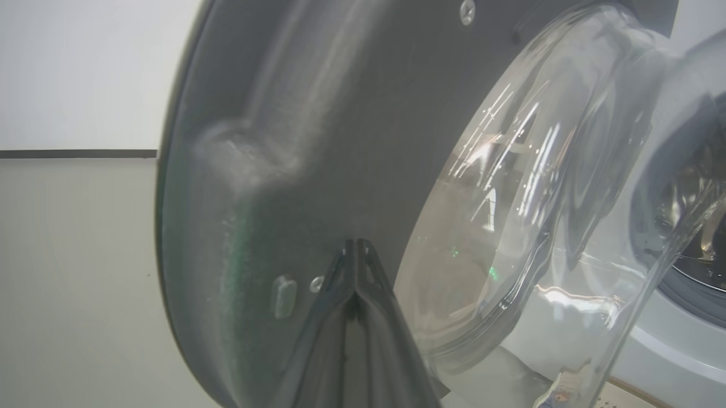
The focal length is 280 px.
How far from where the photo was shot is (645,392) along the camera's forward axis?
404 millimetres

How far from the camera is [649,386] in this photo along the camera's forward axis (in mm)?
395
